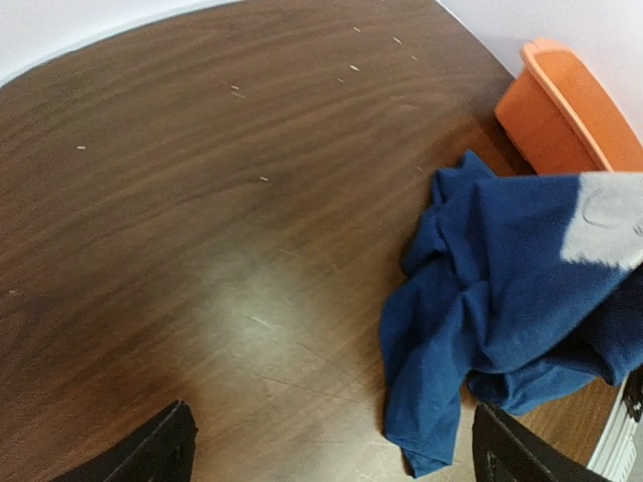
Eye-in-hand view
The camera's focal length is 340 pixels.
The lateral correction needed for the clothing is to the right.
